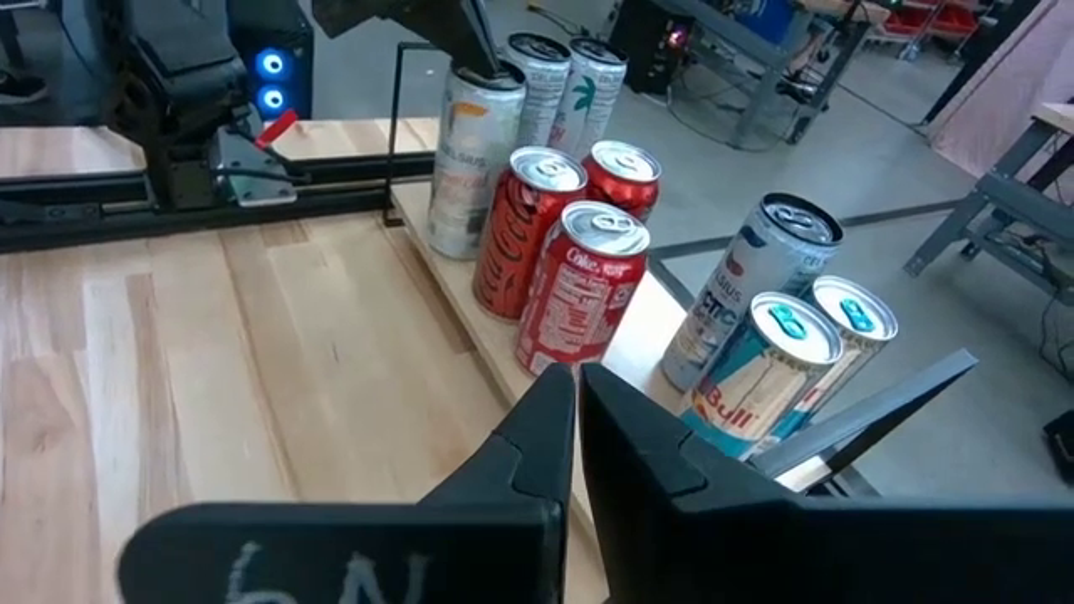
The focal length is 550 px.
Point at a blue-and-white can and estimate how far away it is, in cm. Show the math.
Location: (781, 351)
Edges: (724, 348), (797, 400)
Size in pixels = sqrt((797 - 724)^2 + (400 - 348)^2) = 90 px
Actual size: about 4.7 cm
Depth = focal length * actual size / size in pixels = 550 * 4.7 / 90 = 28.7 cm
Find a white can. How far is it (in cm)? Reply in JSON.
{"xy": [482, 101], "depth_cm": 38.0}
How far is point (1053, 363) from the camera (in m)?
2.22
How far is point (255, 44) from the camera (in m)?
1.67
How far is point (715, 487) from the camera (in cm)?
6.0
